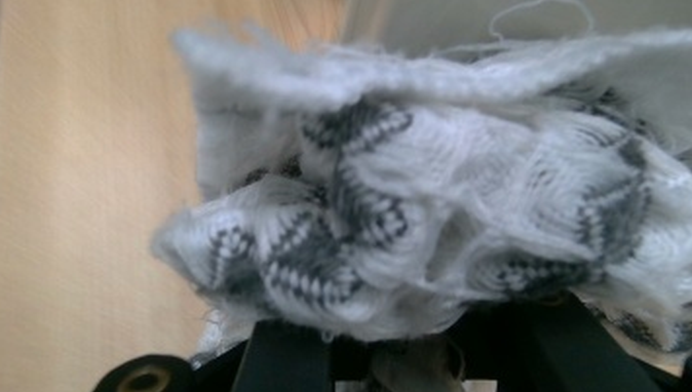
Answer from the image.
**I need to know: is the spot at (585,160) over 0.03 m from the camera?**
Yep.

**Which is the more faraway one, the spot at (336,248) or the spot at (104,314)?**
The spot at (104,314).

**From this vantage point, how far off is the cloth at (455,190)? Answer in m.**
0.057 m.

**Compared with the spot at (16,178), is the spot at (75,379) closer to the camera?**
Yep.

